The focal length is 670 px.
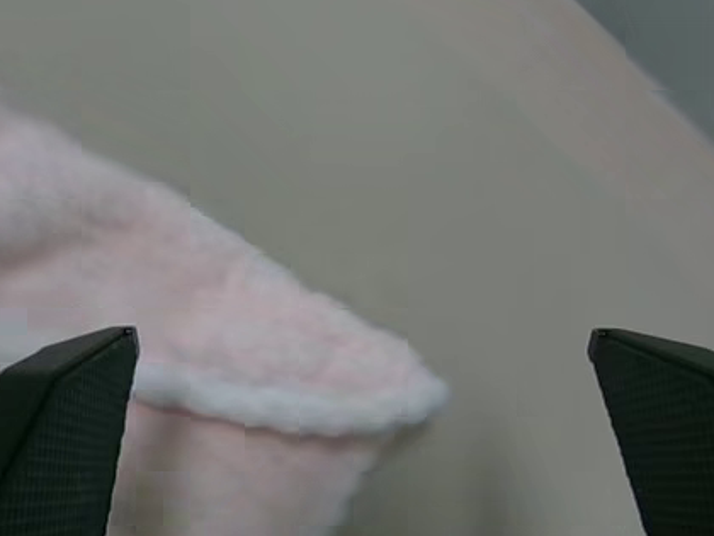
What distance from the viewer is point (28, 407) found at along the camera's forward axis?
67 mm

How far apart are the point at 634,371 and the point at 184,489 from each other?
0.301 ft

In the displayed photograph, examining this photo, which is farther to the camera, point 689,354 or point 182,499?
point 182,499

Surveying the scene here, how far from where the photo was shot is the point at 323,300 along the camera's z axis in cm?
17.7

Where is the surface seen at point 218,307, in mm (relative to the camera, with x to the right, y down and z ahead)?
(-33, 9, 159)

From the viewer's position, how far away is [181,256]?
6.24 inches

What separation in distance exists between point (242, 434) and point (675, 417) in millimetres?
93

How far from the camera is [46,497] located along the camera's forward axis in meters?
0.067

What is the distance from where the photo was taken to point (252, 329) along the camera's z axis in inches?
6.29

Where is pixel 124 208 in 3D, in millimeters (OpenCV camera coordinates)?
(-54, -14, 153)

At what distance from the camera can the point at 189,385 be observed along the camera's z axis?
0.475 feet

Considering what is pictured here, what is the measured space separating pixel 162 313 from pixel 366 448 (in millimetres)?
60

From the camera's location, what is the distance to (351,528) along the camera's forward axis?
6.11 inches

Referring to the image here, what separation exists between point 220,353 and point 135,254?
0.030 metres

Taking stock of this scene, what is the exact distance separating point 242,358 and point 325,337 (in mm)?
25

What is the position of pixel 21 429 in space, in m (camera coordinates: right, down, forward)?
(-0.034, 0.016, 0.064)

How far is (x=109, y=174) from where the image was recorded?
15.3 cm

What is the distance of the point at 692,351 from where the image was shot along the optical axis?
87 mm

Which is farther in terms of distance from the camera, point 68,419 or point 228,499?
point 228,499

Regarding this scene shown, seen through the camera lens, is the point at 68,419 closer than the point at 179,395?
Yes
